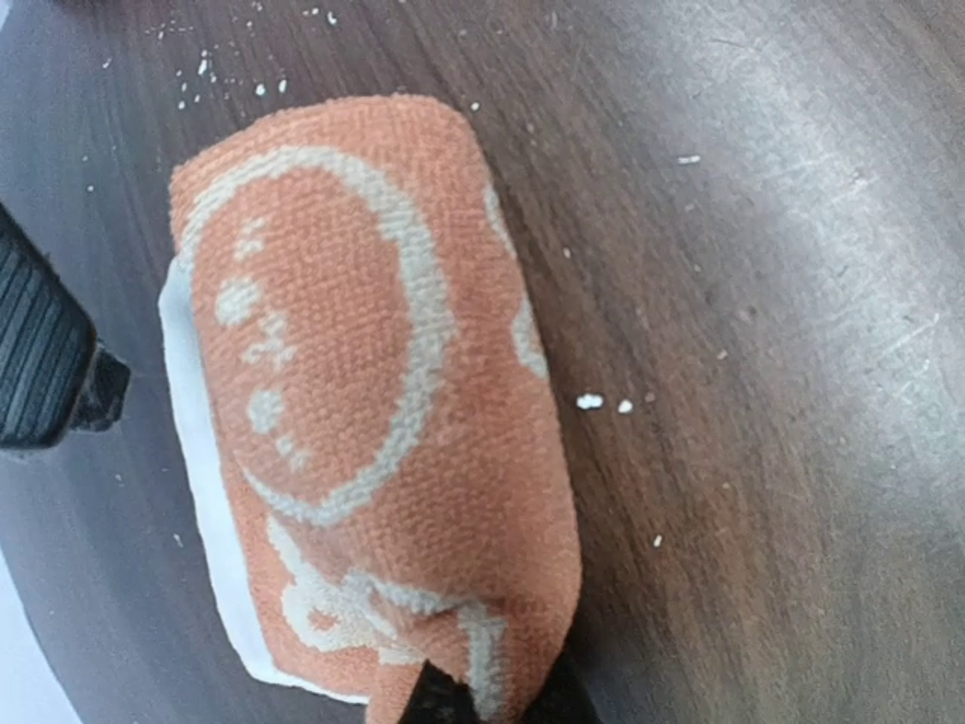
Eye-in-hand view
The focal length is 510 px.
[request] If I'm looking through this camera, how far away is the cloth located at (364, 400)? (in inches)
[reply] 2.4 inches.
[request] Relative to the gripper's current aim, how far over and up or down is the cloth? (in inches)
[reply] 0.7 inches left, 2.3 inches up.
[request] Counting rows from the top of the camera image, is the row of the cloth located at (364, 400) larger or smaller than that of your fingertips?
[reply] Smaller.
